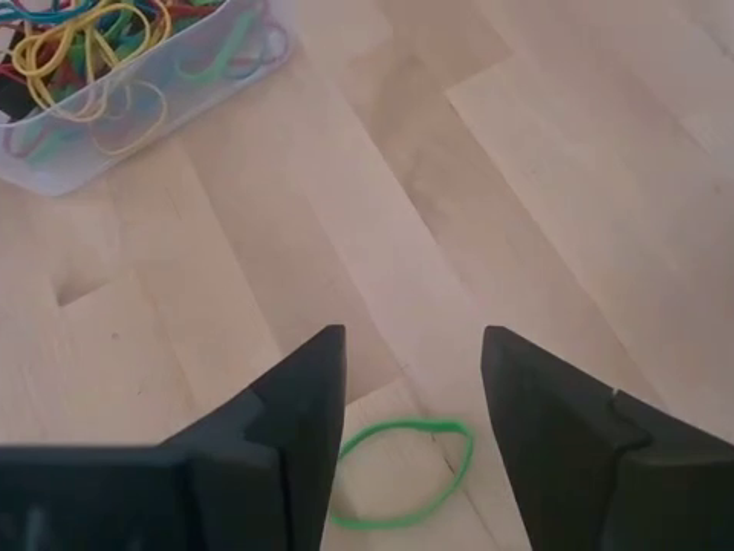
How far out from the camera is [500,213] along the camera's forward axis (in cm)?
24.9

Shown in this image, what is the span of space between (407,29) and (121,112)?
17.1cm

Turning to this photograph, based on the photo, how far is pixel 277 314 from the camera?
0.800 ft

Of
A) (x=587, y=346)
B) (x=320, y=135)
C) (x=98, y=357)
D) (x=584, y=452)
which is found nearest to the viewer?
(x=584, y=452)

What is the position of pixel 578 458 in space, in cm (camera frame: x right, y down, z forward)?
(2.9, 2.5, 6.8)

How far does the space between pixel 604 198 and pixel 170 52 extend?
0.24 metres

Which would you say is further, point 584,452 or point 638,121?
point 638,121

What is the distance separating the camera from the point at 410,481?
0.21 metres

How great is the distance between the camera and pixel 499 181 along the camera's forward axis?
10.01 inches

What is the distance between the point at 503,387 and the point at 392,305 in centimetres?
14.7

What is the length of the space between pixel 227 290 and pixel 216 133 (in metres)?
0.09

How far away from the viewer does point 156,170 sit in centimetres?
27.7

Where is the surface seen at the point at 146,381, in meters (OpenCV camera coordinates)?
(-0.107, 0.052, 0.240)

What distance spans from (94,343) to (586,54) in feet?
1.00

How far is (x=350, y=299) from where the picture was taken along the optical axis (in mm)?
243

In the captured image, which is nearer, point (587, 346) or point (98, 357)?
point (587, 346)

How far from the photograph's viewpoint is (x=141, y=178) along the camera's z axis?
0.905 ft

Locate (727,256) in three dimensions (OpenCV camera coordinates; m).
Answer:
(0.169, -0.009, 0.231)

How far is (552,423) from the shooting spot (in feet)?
0.24

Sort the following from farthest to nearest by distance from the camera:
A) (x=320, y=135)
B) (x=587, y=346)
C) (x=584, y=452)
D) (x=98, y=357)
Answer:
(x=320, y=135), (x=98, y=357), (x=587, y=346), (x=584, y=452)

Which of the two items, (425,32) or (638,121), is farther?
(425,32)

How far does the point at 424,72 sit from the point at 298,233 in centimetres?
11.7

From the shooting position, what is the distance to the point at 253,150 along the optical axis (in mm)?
274
